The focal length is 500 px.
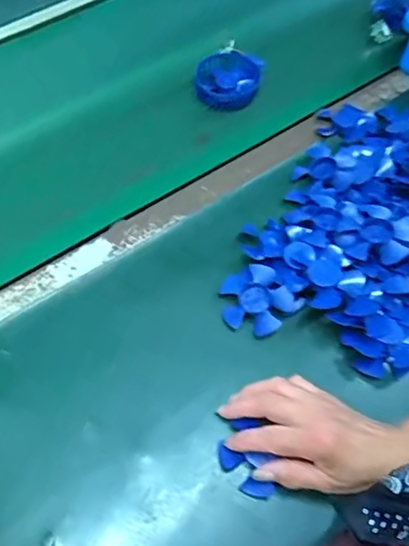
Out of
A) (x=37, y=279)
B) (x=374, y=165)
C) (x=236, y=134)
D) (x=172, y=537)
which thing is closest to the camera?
(x=172, y=537)

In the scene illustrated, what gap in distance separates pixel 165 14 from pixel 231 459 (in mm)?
703

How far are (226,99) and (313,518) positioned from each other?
1.648 ft

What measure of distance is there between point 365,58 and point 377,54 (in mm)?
17

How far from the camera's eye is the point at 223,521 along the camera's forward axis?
43.1cm

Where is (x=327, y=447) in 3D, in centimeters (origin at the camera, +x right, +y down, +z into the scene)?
(9.4, 13.9, 41.7)

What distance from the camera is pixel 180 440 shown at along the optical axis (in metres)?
0.46

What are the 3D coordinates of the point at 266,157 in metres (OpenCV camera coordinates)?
(0.074, -0.146, 0.644)

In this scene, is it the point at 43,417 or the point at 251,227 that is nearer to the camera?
the point at 43,417

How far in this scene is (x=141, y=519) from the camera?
16.81 inches

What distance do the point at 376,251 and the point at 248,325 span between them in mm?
145

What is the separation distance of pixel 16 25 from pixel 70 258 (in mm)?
485

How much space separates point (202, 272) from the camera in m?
0.56

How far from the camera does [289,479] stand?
0.43 m

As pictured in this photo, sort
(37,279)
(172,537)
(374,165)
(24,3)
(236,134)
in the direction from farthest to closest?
1. (24,3)
2. (236,134)
3. (374,165)
4. (37,279)
5. (172,537)

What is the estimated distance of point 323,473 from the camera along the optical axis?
424mm

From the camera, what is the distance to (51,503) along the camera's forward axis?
1.392 feet

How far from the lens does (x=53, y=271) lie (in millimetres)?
533

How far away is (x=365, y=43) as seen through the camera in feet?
2.53

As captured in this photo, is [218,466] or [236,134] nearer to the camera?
[218,466]

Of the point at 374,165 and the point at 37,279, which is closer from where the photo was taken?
the point at 37,279

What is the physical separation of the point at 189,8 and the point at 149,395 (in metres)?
0.65

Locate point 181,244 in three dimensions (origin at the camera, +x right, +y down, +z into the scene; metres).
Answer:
(-0.030, -0.033, 0.575)
